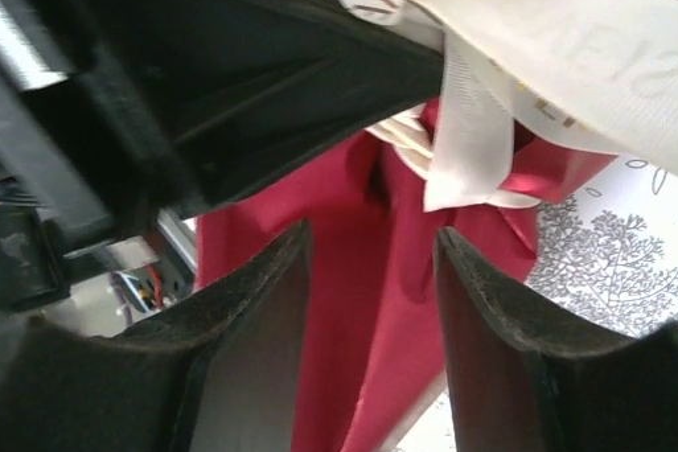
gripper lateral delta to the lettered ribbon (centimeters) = right 5.6
